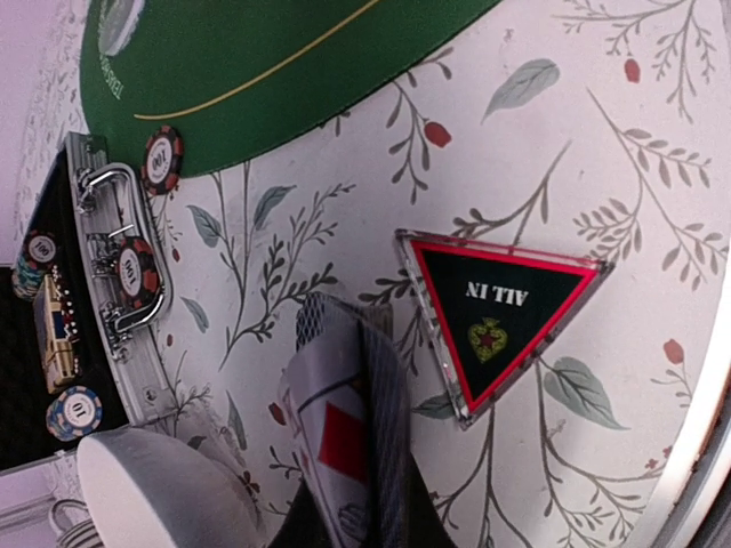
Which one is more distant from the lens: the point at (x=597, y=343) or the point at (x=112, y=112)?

The point at (x=112, y=112) is farther.

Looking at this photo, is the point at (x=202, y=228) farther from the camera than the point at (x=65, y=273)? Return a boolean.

false

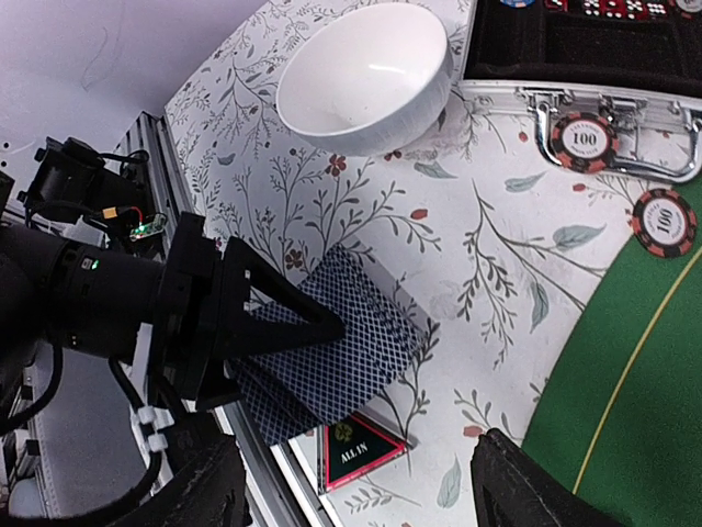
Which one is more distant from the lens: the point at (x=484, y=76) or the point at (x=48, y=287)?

The point at (x=484, y=76) is farther.

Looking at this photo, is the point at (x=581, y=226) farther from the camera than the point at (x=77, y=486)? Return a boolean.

false

